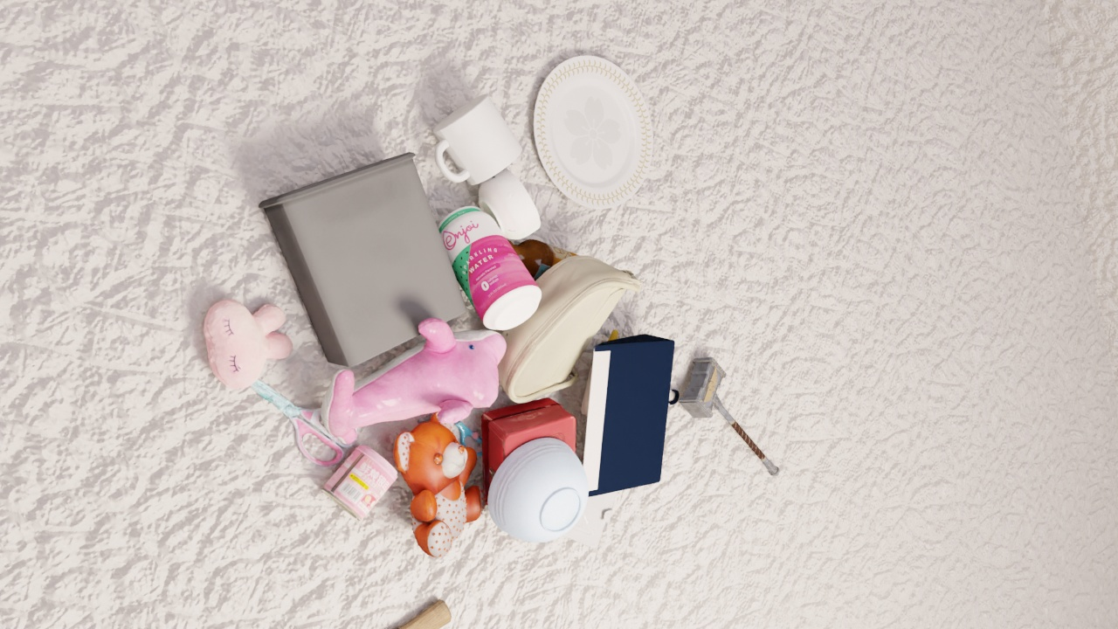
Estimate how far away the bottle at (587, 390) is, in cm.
128.7
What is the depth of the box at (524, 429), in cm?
117.4
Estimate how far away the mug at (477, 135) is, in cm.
111.5
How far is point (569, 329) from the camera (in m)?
1.115
